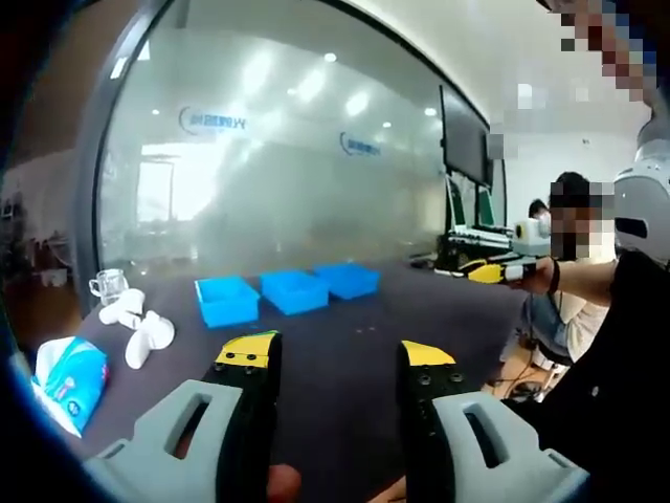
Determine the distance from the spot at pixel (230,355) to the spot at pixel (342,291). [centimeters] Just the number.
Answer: 48.4
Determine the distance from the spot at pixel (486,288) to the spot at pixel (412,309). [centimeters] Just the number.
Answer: 32.7
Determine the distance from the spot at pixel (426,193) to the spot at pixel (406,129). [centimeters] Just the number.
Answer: 39.5
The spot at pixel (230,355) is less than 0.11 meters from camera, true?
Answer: yes
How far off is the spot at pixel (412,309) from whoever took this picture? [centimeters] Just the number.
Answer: 51.3
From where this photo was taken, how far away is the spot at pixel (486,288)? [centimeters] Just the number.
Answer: 62.0
